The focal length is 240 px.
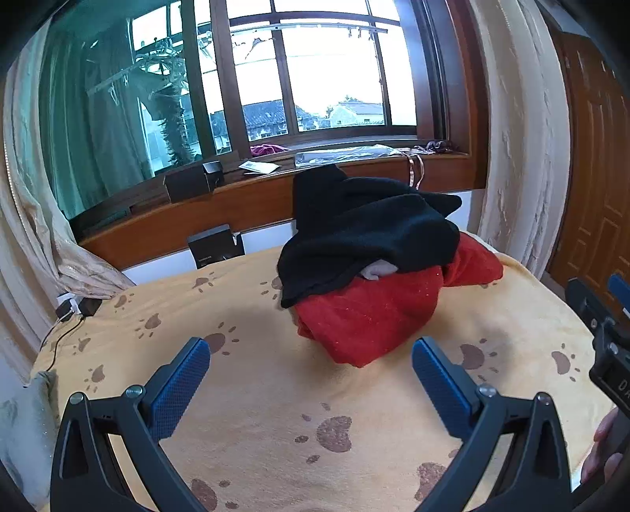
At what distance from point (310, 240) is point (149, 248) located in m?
0.379

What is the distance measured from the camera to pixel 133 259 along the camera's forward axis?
472 millimetres

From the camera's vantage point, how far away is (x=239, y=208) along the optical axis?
48.8cm

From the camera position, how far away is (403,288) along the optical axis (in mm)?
303

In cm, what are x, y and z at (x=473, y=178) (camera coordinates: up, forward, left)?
(27.8, 59.4, -50.5)

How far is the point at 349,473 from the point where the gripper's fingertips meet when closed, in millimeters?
161

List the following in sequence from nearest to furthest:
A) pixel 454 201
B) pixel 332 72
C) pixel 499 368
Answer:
pixel 499 368 < pixel 454 201 < pixel 332 72

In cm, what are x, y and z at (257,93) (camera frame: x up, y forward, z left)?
(145.7, 161.8, 45.3)

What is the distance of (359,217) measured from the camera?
39.3 cm

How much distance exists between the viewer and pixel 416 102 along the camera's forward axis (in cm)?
67.2

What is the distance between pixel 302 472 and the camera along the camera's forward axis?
166 mm

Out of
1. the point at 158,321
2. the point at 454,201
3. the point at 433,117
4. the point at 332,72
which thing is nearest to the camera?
the point at 158,321

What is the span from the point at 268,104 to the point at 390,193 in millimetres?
1855

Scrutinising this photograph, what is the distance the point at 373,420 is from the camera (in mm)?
206

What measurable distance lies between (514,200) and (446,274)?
0.534 metres

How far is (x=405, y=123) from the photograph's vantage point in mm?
2037

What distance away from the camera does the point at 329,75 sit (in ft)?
5.445

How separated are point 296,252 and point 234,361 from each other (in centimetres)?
20.7

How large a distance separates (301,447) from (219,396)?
0.386 ft

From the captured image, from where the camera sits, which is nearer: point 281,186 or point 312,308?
point 312,308

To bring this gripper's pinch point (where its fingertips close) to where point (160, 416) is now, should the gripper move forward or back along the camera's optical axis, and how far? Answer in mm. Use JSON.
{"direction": "back", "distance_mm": 73}

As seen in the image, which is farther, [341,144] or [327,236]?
[341,144]

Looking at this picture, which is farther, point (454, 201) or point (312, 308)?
point (454, 201)

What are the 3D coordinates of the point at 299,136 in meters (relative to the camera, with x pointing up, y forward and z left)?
(1.121, 1.868, 0.097)

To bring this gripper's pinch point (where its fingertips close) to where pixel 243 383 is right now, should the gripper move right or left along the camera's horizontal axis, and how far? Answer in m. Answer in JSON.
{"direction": "left", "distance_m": 0.081}

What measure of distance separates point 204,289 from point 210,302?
0.169 ft

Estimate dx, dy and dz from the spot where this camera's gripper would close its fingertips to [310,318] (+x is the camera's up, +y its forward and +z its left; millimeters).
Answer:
(-28, 159, 1)
